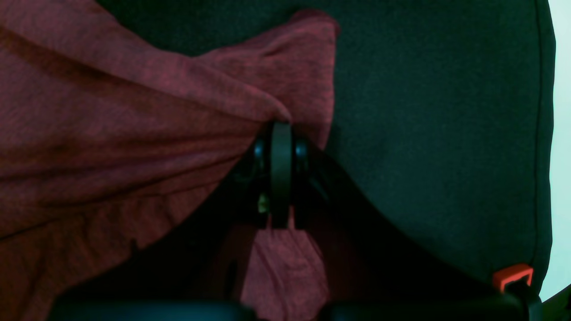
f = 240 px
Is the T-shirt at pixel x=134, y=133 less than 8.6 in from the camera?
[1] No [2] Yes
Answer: [2]
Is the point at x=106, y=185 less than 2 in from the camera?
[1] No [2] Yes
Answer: [1]
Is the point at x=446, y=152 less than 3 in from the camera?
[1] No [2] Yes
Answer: [1]
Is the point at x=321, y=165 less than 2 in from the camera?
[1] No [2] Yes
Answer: [1]
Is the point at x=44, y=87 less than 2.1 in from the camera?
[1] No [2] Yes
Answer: [1]
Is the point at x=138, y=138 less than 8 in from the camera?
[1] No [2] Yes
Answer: [2]
